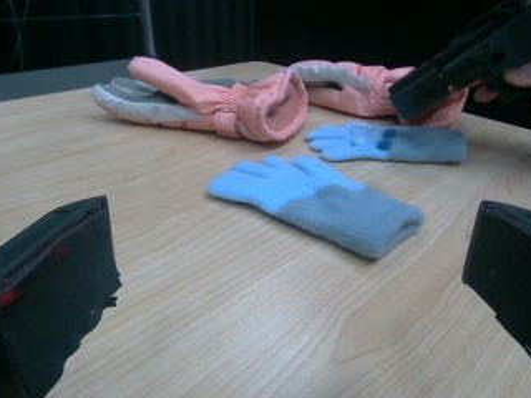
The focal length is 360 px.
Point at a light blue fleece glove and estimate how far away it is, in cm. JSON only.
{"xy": [301, 189], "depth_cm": 23.6}
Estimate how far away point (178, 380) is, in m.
0.14
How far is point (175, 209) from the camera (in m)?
0.24
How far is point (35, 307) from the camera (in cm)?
6.4
